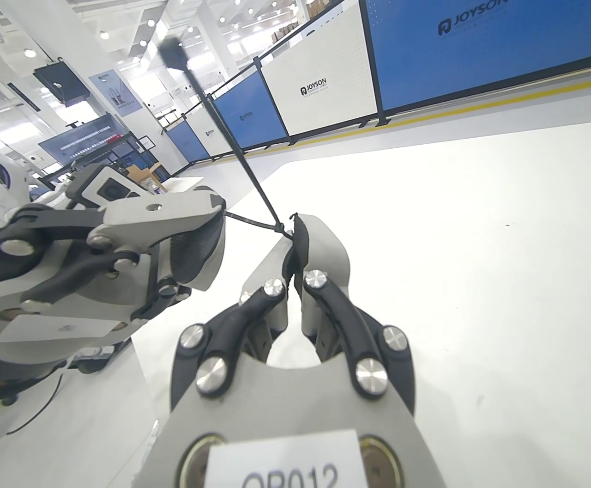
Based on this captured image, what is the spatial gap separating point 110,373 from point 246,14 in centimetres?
616.9

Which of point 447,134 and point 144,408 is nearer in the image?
point 144,408

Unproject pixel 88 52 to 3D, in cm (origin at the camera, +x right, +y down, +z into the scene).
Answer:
(-363.6, -310.3, 350.2)

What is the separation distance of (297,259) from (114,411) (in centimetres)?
158.7

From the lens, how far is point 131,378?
1118mm

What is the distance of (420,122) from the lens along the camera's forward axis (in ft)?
6.198

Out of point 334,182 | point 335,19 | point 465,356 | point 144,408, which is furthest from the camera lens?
point 335,19

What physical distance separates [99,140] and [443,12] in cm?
496.4

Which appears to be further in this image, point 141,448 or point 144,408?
point 144,408

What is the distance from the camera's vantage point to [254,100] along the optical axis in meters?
2.949

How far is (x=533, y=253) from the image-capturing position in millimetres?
196

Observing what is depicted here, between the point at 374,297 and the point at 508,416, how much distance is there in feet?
0.388

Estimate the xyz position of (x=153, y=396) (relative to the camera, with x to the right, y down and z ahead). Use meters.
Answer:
(-0.172, 0.193, 0.240)

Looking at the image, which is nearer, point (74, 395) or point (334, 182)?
point (334, 182)

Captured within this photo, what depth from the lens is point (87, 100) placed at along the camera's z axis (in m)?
3.713

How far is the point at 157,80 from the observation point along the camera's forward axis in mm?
4491

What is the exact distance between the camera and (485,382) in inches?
5.79

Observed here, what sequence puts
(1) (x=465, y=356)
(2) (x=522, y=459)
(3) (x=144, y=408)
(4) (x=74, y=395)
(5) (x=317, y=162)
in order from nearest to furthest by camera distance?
1. (2) (x=522, y=459)
2. (1) (x=465, y=356)
3. (5) (x=317, y=162)
4. (3) (x=144, y=408)
5. (4) (x=74, y=395)

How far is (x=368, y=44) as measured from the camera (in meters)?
1.869

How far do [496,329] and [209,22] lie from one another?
616.9cm

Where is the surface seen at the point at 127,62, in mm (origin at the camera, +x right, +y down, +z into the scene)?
(-3595, -3575, 4281)

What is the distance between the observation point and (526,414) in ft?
0.424

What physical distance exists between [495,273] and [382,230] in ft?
0.410
